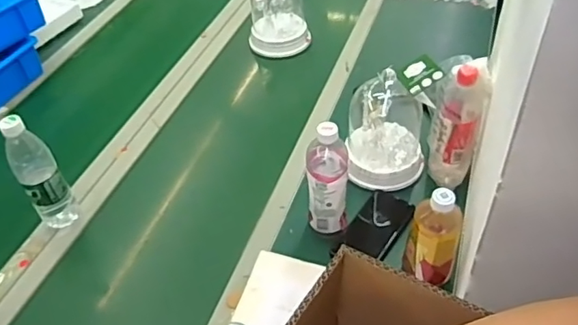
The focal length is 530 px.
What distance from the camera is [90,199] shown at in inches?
38.91

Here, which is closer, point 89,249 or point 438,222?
point 438,222

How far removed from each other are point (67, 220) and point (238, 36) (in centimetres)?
63.5

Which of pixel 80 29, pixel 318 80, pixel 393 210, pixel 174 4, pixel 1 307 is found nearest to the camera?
pixel 1 307

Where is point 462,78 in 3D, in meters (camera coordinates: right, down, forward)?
(0.275, -0.132, 0.839)

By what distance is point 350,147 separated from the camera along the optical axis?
3.250 feet

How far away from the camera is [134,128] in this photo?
1.130 metres

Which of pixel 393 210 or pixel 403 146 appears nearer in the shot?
pixel 403 146

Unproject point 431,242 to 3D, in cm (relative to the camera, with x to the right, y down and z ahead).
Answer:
(19.9, 11.1, 74.0)

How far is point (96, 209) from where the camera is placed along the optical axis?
98.4 cm

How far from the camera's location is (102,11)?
5.037 ft

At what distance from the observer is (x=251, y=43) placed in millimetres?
1341

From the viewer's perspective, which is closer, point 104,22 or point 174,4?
point 104,22

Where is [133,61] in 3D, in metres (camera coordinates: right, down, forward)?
(-0.410, -0.266, 1.400)

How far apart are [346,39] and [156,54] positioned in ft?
1.752

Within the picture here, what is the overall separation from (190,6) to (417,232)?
1.383m

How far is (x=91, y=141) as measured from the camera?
1.147m

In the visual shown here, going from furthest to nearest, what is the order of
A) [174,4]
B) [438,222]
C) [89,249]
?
[174,4], [89,249], [438,222]

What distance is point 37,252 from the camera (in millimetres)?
918

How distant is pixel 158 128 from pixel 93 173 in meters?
0.188

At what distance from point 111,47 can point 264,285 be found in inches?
34.72

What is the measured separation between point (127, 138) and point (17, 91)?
345 mm

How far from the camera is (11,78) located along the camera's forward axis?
1.226 meters
